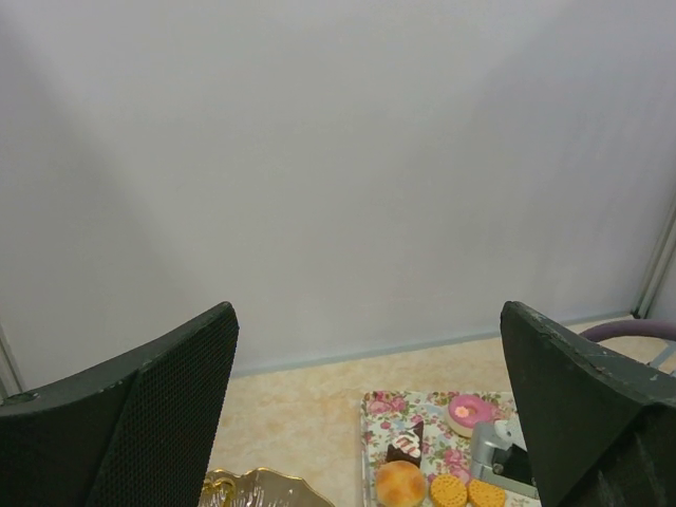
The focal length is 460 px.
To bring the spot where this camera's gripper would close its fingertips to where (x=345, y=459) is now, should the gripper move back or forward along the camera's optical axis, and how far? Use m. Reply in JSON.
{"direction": "forward", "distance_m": 0.481}

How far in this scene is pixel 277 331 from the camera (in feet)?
2.59

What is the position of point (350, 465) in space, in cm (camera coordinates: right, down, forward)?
(1.7, 29.0, 62.3)

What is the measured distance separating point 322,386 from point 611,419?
708mm

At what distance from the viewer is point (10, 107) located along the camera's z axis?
55.8cm

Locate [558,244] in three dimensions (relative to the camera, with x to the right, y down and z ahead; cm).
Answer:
(42.4, -1.7, 84.9)

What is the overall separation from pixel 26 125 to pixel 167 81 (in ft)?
0.57

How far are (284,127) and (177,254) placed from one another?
24.4 centimetres

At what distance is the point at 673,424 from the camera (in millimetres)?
62

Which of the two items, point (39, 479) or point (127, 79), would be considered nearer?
point (39, 479)

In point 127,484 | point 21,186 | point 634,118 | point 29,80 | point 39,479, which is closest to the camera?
point 39,479

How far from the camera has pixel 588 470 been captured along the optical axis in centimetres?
8.7

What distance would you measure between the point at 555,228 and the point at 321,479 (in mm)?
594

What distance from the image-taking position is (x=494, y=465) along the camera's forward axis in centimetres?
23.8

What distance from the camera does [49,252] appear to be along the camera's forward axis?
64.8 centimetres

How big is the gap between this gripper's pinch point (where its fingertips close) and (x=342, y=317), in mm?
666

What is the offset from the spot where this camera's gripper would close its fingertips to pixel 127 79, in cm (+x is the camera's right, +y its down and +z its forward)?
(-26.6, -23.1, 42.2)

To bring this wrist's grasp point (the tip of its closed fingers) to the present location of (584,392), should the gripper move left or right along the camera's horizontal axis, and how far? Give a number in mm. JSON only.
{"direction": "right", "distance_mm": 39}

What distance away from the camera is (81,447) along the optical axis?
71 mm

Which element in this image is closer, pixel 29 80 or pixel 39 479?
pixel 39 479

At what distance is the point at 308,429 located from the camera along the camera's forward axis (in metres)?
0.68

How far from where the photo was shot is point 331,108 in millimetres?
640

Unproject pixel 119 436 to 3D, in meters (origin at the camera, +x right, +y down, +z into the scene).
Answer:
(-0.038, 0.032, 0.082)

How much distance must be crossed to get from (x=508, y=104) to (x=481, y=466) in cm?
60.2

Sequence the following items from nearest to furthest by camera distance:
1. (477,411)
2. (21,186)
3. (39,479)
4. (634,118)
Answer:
(39,479) → (21,186) → (477,411) → (634,118)

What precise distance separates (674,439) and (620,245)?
98.4cm
